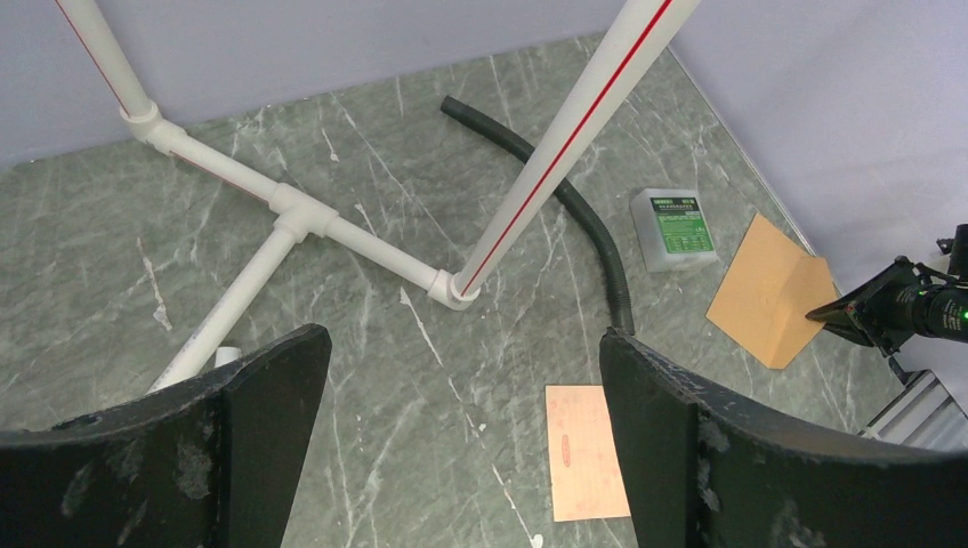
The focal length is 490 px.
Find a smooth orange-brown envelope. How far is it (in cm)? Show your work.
Location: (586, 476)
Endpoints: (583, 386), (591, 517)
Apparent size = √((591 − 583)² + (517 − 386)²) = 131 px
Physical size ≈ 13.8 cm
Depth = focal length × physical size ÷ apparent size = 490 × 13.8 ÷ 131 = 51.6 cm
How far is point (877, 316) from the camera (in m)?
0.578
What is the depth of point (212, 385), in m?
0.095
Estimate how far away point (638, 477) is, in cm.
11.2
